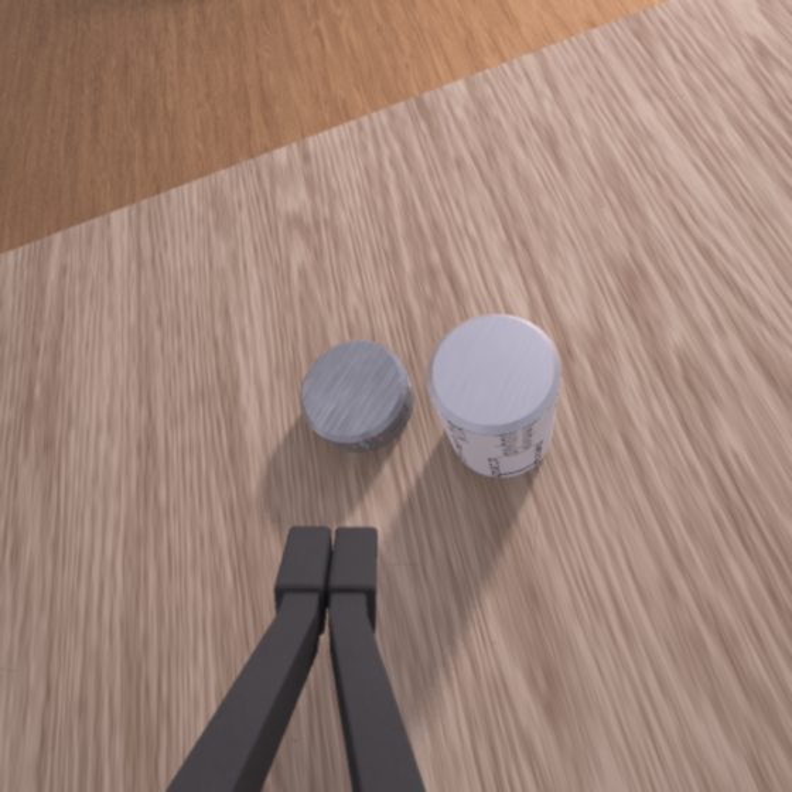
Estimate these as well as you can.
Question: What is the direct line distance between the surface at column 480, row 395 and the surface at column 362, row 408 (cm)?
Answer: 12

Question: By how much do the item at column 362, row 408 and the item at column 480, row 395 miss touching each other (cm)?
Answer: 3

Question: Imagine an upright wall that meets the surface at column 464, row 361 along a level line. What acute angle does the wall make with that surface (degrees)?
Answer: 90

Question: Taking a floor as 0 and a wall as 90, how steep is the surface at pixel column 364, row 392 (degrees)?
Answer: 0

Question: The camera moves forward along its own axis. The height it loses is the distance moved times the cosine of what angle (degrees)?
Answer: 26

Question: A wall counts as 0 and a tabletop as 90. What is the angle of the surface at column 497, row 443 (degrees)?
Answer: 0

